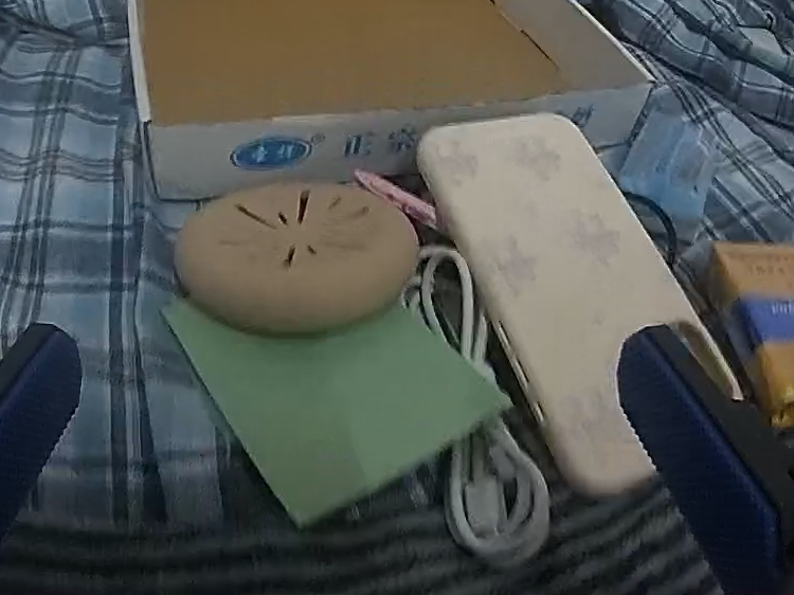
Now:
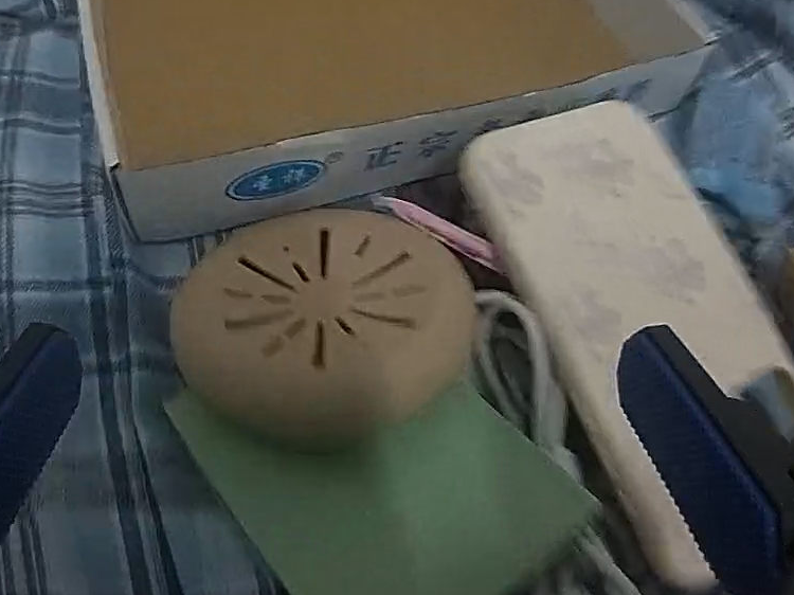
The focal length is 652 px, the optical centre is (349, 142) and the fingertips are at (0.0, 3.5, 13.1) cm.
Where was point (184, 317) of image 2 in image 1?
[188, 241]
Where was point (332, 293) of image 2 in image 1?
[305, 230]
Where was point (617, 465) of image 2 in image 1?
[528, 377]
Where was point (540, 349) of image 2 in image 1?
[468, 284]
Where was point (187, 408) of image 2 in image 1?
[181, 310]
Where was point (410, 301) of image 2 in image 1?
[362, 233]
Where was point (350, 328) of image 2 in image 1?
[315, 251]
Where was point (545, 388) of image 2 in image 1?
[471, 313]
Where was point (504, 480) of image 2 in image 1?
[427, 375]
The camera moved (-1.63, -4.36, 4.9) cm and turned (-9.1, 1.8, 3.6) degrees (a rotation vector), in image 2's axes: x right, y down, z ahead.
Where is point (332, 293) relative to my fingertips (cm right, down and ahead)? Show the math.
Same point in image 1: (305, 230)
Lens distortion: small
Without the rotation = (305, 230) rotated by (9.1, -1.8, -3.6) degrees = (287, 129)
Parallax in y = 129 − 293 = -164 px
Pixels from centre = 129 − 142 = -13 px
Depth = (focal length × move down − pixels from centre × move ahead) ÷ parallax = (652 × (-4.36) − (-13) × 4.9) ÷ (-164) = (-2842.72 − (-63.7)) ÷ (-164) = -2779.02 ÷ (-164) = 16.9 cm
Right of the camera = (x − centre x) × depth ÷ focal length = (332 − 349) × 16.9 ÷ 652 = -0.4 cm
Down from the camera = (y − centre y) × depth ÷ focal length = (293 − 142) × 16.9 ÷ 652 = 3.9 cm
From the fingertips = (right, down, depth) − fingertips = (-0.4, 3.9, 16.9) − (0.0, 3.5, 13.1) = (-0.4, 0.4, 3.8) cm
Between the fingers? no
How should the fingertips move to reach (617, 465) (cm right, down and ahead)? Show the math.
Same point in image 1: (528, 377)
Lens distortion: too large to triangulate
Depth by eye ≈ 13.6 cm
Right of the camera ≈ 6.6 cm
Down from the camera ≈ 7.9 cm
From the fingertips = (right, down, depth) − fingertips = (6.6, 7.9, 13.6) − (0.0, 3.5, 13.1) = (6.6, 4.4, 0.5) cm
Between the fingers? no
